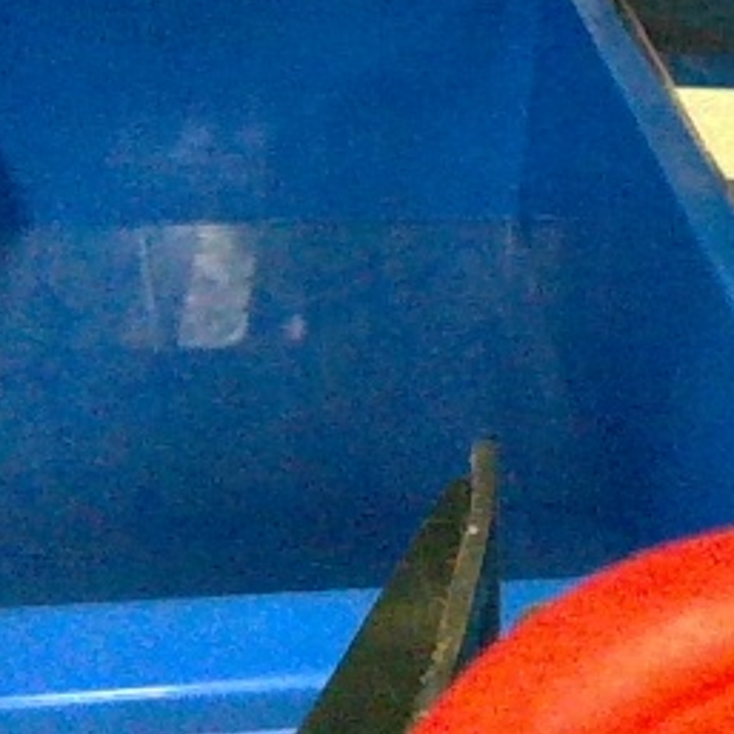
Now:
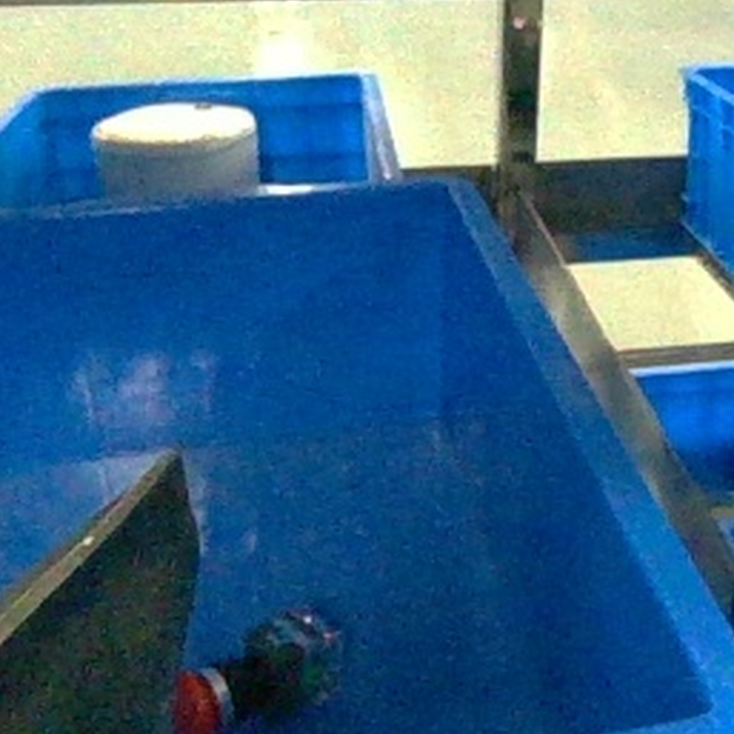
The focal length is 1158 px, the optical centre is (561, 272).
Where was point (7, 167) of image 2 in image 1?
out of view
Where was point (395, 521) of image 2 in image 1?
[458, 324]
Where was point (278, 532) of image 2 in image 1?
[328, 323]
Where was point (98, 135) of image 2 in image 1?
out of view
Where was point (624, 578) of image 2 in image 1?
out of view
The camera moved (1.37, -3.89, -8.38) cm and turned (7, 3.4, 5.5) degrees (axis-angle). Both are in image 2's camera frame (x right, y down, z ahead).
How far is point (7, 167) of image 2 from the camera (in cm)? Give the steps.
Same point in image 1: out of view, so can't triangulate
Estimated depth ≈ 91.9 cm
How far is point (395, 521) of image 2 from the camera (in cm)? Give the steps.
Same point in image 1: (458, 324)
Lens distortion: small
With the camera's turn undone = (458, 324) rotated by (-7, -3.4, -5.5) degrees = (399, 481)
Shift in y = 481 - 521 = -40 px
Pixels from centre = 481 - 272 = 209 px
Depth = (focal length · move down - pixels from centre · move ahead) / shift = (1158 · (-3.89) - 209 · (-8.38)) / (-40) = (-4504.62 - (-1751.42)) / (-40) = -2753.2 / (-40) = 68.8 cm
